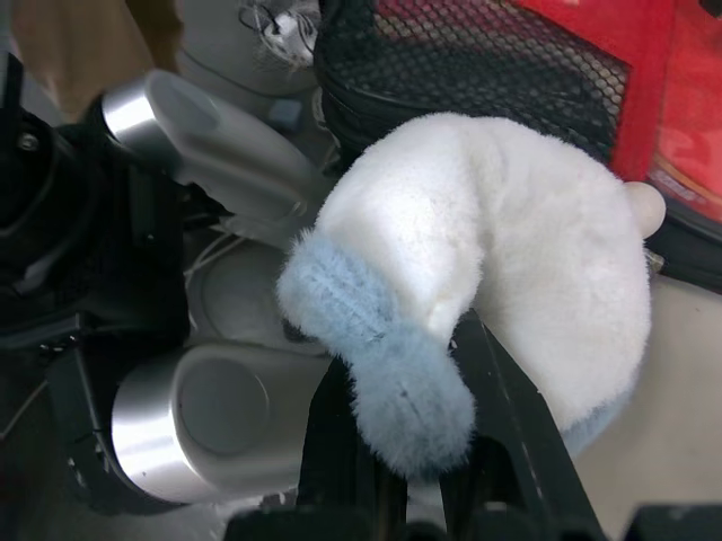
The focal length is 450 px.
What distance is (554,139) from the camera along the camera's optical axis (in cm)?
10.9

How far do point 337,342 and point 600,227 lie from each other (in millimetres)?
72

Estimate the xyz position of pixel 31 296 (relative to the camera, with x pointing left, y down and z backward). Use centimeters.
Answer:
(15.5, 1.3, -20.8)

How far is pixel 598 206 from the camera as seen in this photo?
101 mm

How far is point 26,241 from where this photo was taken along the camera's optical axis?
0.642ft

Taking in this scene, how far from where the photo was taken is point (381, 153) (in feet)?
0.317

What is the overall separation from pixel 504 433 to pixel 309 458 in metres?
0.027

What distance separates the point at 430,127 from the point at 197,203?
333mm

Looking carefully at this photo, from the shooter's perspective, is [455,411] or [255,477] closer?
[455,411]

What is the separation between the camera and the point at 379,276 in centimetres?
6.8

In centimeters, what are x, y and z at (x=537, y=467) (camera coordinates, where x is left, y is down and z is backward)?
(-2.4, 2.6, -5.8)

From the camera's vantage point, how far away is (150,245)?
24.0cm

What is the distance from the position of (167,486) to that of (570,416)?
21.2 cm

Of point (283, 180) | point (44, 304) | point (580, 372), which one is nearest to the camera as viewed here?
point (580, 372)

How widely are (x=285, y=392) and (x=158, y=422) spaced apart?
93mm

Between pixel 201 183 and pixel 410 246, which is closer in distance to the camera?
pixel 410 246

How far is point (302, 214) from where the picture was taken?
46.5cm

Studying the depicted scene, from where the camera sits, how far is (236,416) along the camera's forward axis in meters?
0.258

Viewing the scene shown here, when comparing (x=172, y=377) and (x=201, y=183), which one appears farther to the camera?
(x=201, y=183)

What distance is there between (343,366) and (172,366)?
197 mm

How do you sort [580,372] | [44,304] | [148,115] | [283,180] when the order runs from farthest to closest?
[283,180], [148,115], [44,304], [580,372]

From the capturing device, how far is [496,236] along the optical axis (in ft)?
0.308

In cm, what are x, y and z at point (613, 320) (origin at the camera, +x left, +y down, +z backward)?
(-5.5, 1.1, -9.4)
